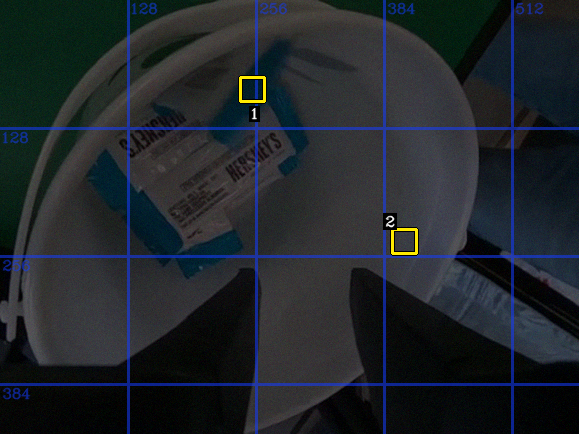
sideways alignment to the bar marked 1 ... left by 2 centimeters
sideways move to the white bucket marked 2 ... right by 5 centimeters
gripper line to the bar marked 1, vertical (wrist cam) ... up by 5 centimeters
